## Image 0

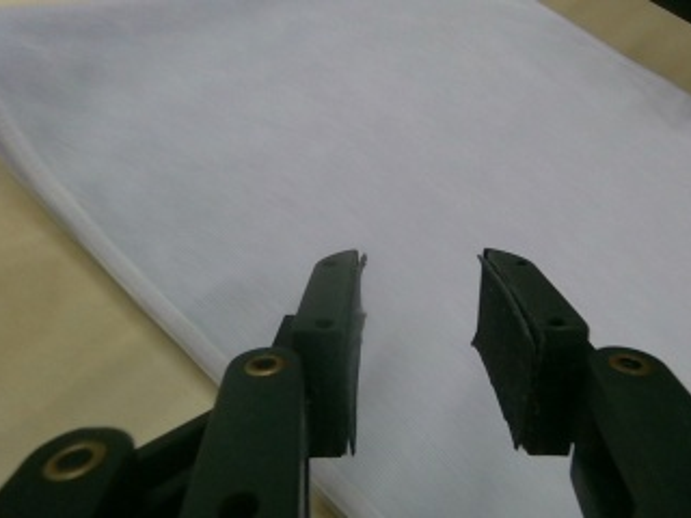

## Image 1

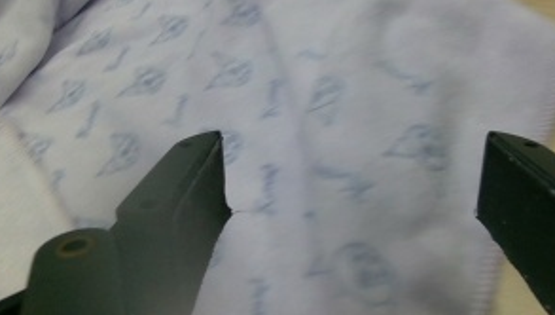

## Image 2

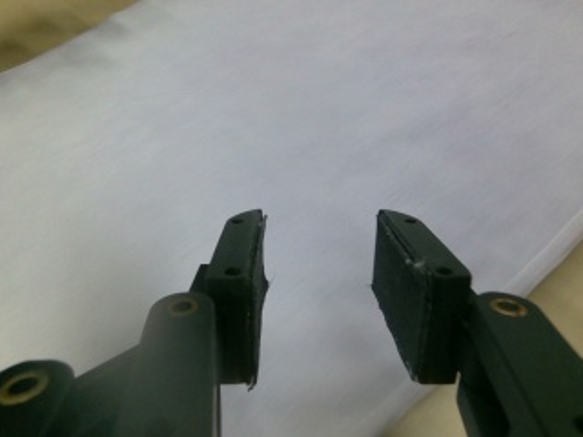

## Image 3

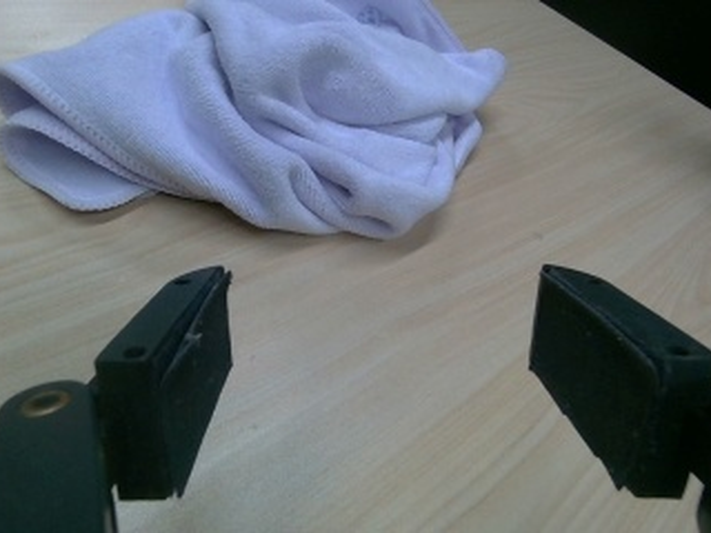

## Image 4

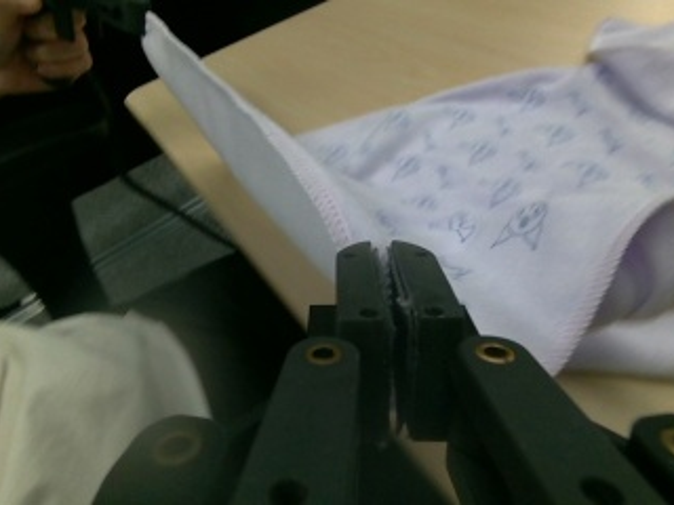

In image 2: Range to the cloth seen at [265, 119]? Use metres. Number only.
0.230
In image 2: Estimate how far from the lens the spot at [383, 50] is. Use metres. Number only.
0.241
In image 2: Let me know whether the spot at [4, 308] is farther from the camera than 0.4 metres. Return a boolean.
false
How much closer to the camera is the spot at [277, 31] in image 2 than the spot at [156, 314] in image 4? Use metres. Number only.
0.128
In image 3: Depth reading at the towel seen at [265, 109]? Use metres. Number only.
0.203
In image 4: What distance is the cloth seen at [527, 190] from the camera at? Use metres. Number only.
0.316
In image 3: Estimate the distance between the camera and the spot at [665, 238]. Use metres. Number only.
0.313
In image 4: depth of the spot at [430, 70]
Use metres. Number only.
0.470
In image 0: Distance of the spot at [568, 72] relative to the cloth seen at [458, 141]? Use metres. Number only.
0.139
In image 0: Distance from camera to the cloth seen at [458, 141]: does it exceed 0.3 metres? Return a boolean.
false
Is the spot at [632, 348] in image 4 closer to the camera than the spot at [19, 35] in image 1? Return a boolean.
true
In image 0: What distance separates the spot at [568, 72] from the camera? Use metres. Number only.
0.317
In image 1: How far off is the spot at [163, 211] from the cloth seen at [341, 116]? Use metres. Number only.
0.131
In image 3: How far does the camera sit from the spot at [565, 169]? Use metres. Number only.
0.329
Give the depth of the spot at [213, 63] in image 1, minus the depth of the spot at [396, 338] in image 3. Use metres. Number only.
0.057
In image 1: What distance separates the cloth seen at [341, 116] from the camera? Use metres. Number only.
0.189
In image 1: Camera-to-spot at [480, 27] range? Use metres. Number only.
0.200
